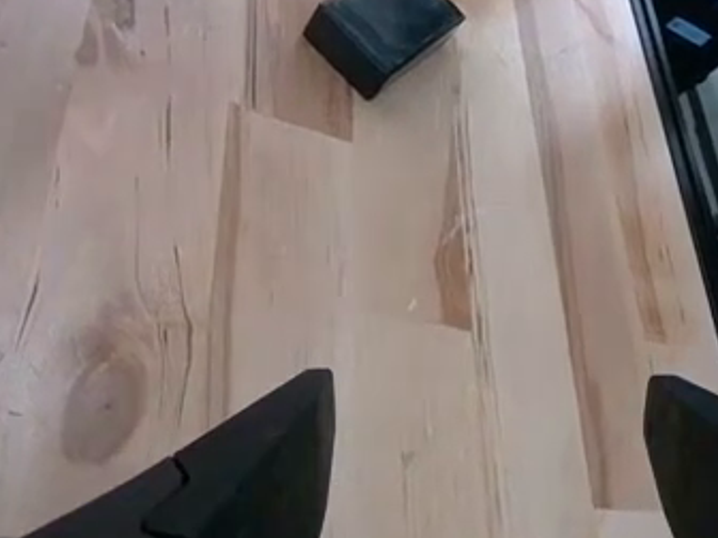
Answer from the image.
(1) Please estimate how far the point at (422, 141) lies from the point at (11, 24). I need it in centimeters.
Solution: 13.4
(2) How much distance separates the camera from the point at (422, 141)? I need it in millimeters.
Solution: 261
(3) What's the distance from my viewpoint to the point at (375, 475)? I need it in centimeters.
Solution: 19.3
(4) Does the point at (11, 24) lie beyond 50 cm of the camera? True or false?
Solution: False
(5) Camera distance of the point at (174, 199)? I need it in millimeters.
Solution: 202
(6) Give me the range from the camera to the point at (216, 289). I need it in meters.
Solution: 0.196
